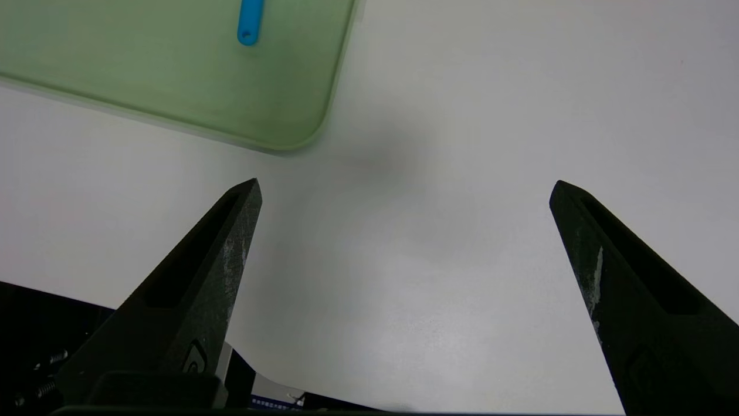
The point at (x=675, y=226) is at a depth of 28.7 centimetres.
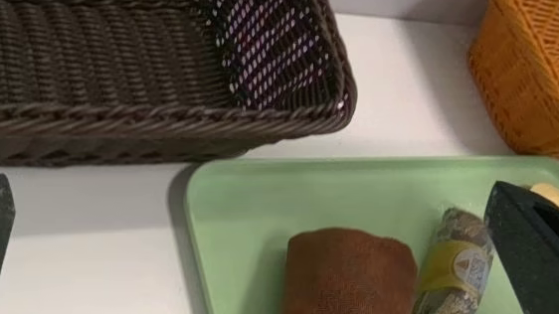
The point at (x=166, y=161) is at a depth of 43.3 centimetres.
